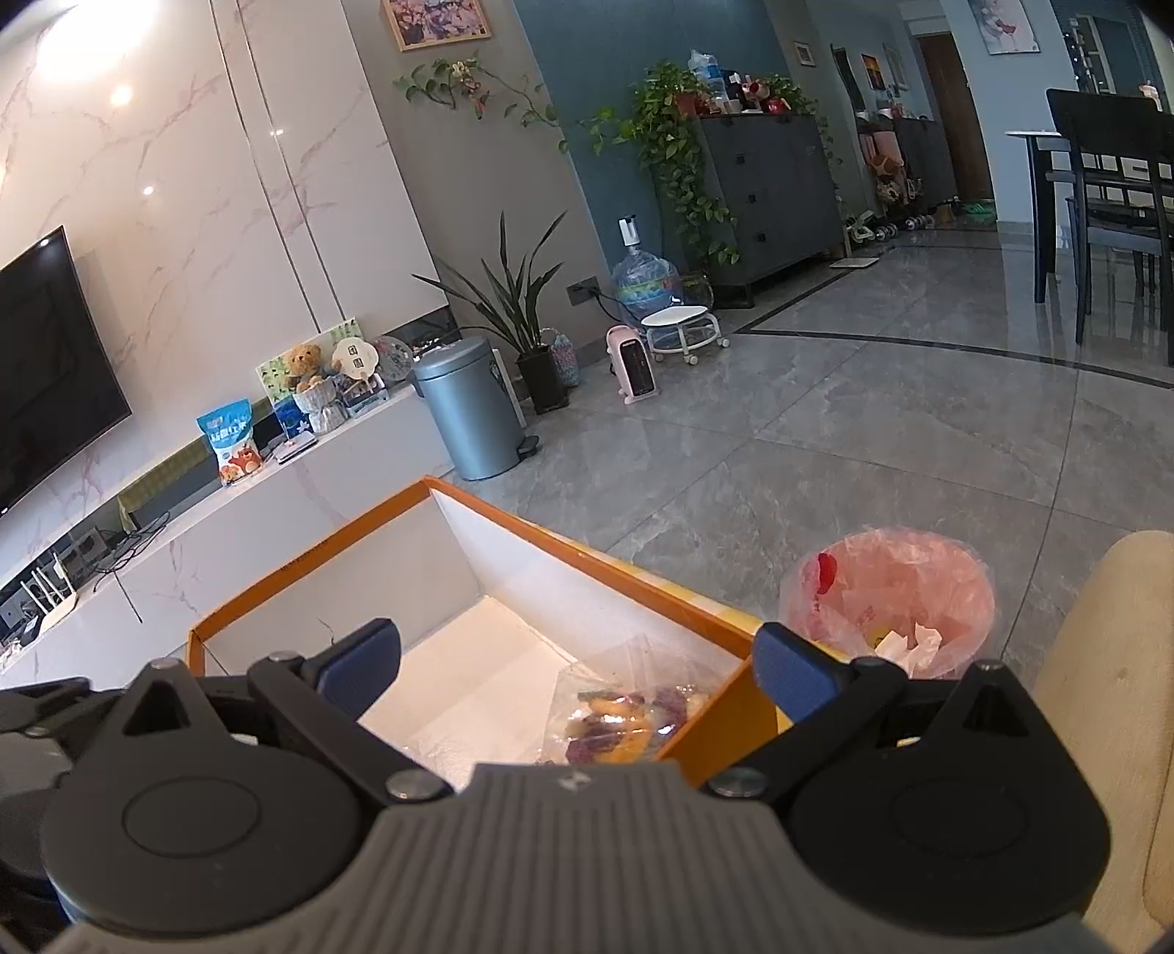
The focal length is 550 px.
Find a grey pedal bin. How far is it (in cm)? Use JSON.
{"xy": [474, 412], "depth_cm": 154.6}
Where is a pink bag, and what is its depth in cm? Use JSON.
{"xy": [892, 602], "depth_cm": 55.8}
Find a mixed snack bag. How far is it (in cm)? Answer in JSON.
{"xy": [621, 723], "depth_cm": 20.0}
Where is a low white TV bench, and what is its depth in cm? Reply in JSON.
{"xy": [257, 500], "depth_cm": 140.6}
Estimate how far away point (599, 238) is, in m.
2.167
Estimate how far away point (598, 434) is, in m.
1.641
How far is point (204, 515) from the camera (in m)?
1.336
